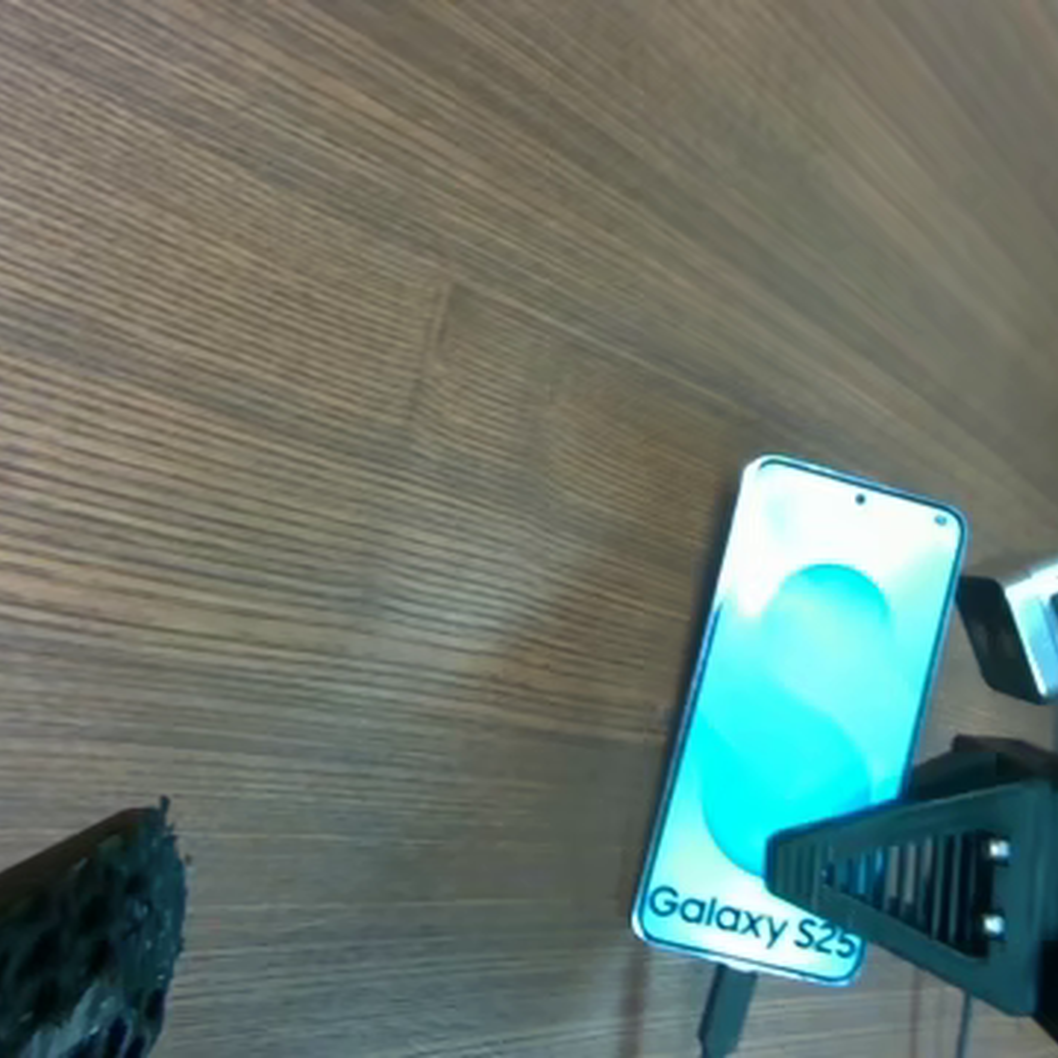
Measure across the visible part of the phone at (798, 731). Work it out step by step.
True size ~ 14.7 cm
Opposite edges: (740, 968), (860, 483)
Size in pixels = sqrt((860 - 740)**2 + (968 - 483)**2) = 500 px
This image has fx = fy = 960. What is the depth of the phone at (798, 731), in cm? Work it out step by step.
Distance from the camera = focal length * true size / size in pixels = 960 * 14.7 / 500 = 28.2 cm
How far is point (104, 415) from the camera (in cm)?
18.2
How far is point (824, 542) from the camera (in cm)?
28.4
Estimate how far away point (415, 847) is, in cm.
23.0
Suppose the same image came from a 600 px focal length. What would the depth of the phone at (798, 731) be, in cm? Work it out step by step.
Distance from the camera = focal length * true size / size in pixels = 600 * 14.7 / 500 = 17.6 cm
